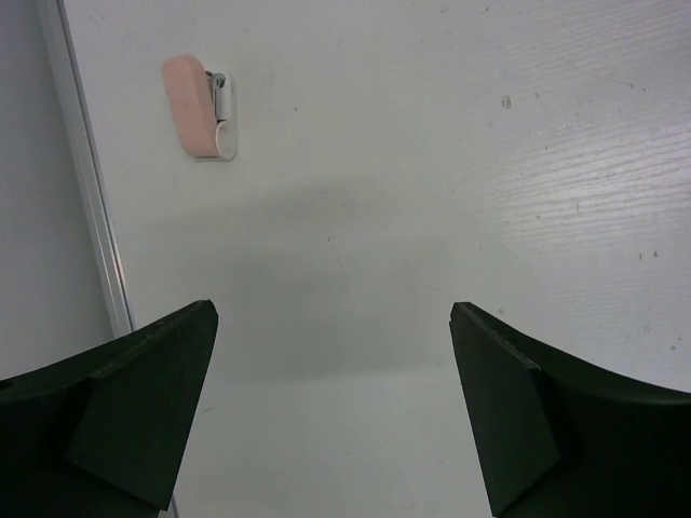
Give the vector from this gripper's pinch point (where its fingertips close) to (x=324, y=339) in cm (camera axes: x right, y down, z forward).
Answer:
(-1.1, 3.8, 15.6)

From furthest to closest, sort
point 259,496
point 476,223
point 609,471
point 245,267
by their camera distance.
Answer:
point 259,496
point 245,267
point 476,223
point 609,471

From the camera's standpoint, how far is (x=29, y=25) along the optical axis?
36.3 cm

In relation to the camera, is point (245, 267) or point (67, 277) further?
point (67, 277)

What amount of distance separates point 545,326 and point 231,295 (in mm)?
221

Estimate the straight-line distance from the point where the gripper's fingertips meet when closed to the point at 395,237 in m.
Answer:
0.143

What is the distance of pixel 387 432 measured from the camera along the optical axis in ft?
0.993

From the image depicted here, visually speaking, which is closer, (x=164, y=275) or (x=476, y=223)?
(x=476, y=223)

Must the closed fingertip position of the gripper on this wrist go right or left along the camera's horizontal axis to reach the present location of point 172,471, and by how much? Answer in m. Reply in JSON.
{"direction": "left", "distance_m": 0.043}

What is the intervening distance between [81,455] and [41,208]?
1.332 ft

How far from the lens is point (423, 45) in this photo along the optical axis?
0.865 ft

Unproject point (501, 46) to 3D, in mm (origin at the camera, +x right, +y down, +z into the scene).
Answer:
(93, -132, 253)

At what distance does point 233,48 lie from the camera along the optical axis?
294 millimetres

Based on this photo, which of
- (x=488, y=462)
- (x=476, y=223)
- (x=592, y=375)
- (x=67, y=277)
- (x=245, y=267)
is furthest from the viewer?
(x=67, y=277)

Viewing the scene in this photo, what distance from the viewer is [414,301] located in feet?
0.937

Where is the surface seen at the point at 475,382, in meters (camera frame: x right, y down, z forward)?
(0.037, 0.034, 0.122)

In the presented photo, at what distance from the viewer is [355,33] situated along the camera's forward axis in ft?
0.895

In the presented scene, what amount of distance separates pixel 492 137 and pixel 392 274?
108mm

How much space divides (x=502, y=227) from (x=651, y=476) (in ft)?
0.733

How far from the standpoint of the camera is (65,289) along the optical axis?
0.406m

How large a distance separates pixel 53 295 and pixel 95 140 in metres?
0.162

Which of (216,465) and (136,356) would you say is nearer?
(136,356)

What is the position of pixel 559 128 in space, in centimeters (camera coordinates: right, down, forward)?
(12.7, -8.2, 25.1)

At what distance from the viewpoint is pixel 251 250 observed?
1.019ft

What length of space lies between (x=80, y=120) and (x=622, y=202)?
0.401 metres

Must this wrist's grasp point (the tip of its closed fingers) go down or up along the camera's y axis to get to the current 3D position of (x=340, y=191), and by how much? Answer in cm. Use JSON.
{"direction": "up", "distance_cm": 6.6}

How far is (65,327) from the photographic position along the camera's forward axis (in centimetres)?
40.1
